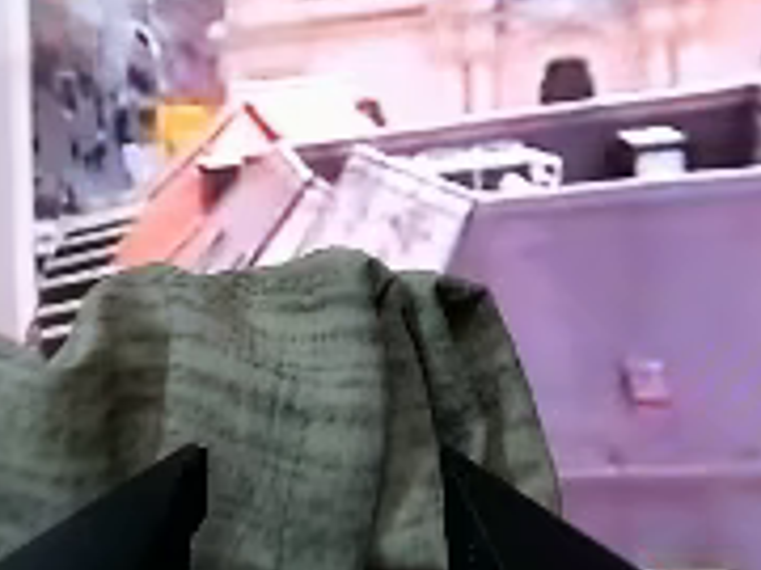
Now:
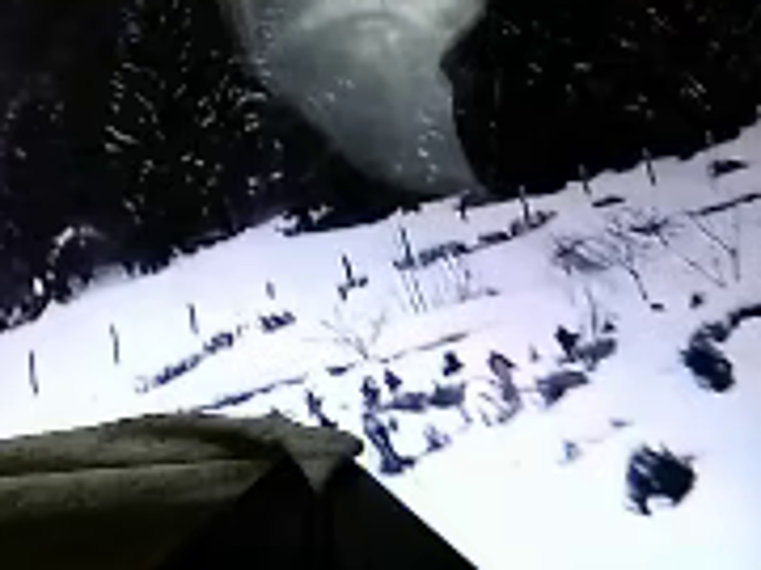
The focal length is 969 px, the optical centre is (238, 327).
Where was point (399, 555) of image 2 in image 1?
on the gripper
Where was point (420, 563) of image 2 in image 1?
on the gripper
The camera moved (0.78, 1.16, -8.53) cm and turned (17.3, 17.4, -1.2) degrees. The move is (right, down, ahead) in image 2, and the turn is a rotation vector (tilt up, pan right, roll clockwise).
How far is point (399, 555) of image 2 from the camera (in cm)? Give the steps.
In image 1: it moves with the camera, so can't triangulate
Depth by eye ≈ 12.0 cm
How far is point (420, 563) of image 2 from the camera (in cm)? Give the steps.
In image 1: it moves with the camera, so can't triangulate
Depth by eye ≈ 11.9 cm
